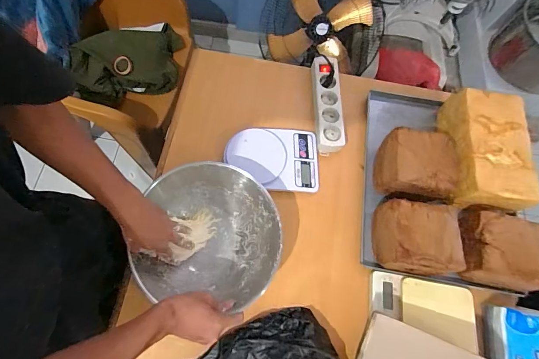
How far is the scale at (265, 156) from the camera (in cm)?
72.3
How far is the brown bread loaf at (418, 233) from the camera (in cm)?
59.8
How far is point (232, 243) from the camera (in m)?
0.568
